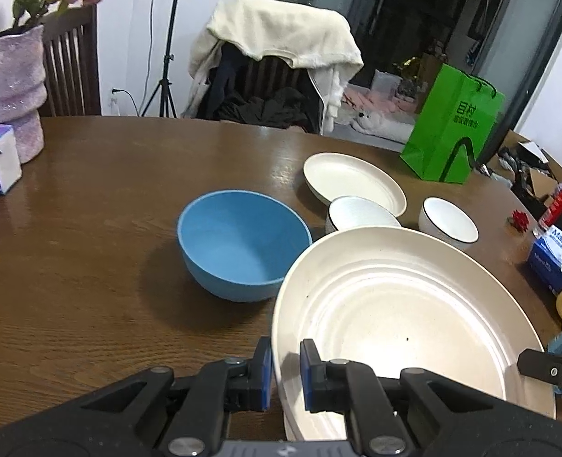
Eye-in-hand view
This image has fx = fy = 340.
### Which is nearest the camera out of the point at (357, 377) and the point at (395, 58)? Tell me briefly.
The nearer one is the point at (357, 377).

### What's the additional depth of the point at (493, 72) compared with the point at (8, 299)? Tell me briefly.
About 1.85 m.

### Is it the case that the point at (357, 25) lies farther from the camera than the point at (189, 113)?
Yep

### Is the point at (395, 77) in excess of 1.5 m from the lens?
Yep

